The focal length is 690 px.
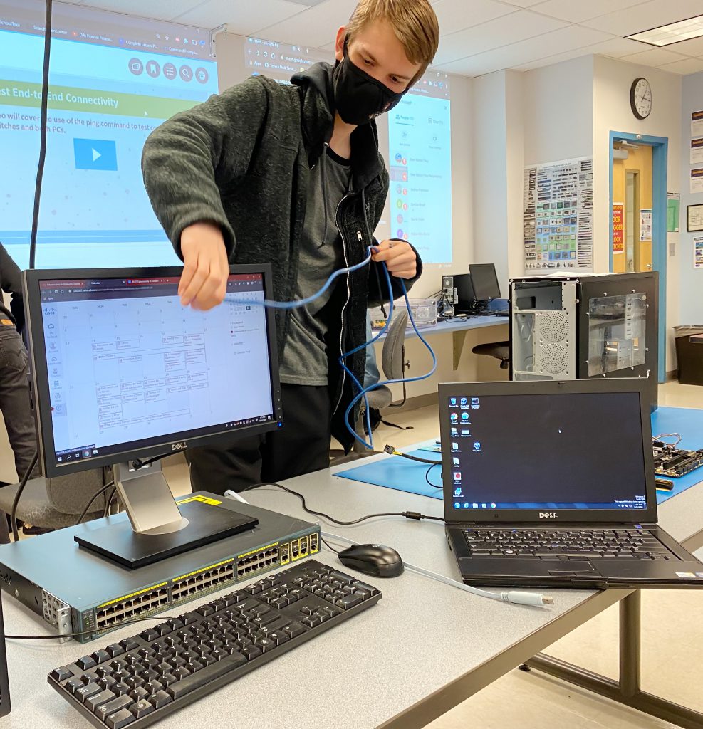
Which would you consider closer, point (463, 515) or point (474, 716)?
point (463, 515)

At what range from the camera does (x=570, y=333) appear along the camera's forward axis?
6.28 ft

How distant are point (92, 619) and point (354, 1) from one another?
381cm

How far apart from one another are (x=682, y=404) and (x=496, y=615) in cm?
504

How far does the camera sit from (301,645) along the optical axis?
2.59ft

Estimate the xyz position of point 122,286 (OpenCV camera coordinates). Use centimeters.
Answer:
(-32, -11, 97)

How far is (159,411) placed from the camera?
1.02 m

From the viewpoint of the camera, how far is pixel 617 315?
1974mm

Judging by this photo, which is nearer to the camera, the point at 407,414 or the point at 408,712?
the point at 408,712

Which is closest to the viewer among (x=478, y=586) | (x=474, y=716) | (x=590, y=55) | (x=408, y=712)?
(x=408, y=712)

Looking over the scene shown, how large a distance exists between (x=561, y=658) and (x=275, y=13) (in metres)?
3.63

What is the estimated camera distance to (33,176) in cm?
350

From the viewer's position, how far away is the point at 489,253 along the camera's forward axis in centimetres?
579

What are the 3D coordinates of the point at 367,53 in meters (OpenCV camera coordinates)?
(0.03, -0.59, 1.30)

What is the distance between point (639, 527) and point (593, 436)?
16 centimetres

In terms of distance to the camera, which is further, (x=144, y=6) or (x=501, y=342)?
(x=501, y=342)

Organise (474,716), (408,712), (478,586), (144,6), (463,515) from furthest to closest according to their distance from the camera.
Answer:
(144,6), (474,716), (463,515), (478,586), (408,712)

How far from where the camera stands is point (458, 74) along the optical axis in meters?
5.56

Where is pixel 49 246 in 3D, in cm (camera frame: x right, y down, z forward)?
(-156, -61, 356)

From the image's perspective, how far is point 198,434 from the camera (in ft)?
3.51

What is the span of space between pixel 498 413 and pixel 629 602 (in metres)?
0.90

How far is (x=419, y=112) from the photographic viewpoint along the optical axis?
17.3 feet

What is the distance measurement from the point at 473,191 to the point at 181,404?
16.9 feet
